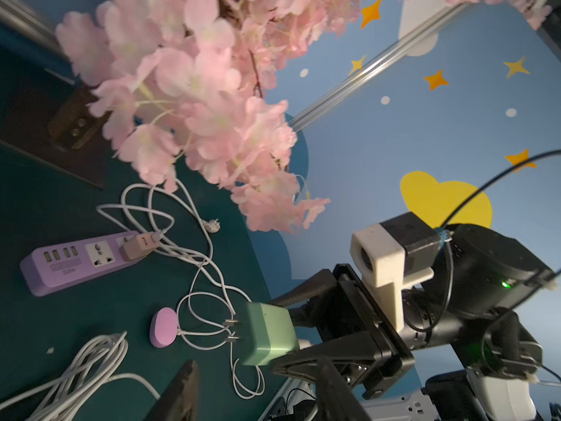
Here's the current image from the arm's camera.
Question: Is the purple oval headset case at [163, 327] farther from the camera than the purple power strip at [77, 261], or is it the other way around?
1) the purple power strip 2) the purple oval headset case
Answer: 2)

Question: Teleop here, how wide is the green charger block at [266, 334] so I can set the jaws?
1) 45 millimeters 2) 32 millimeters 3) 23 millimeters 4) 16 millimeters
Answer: 1)

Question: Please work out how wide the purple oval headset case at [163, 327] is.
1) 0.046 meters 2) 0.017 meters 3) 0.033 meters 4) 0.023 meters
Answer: 1)

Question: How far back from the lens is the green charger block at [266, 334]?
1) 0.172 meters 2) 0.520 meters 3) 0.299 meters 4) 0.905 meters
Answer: 1)

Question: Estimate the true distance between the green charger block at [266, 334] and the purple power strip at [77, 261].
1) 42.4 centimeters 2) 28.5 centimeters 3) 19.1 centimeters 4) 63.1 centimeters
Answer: 2)

